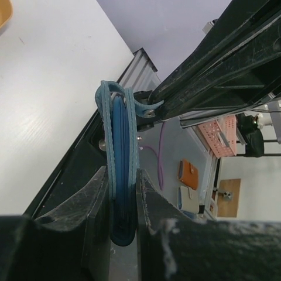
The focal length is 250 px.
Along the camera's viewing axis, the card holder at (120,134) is 0.119 metres out.
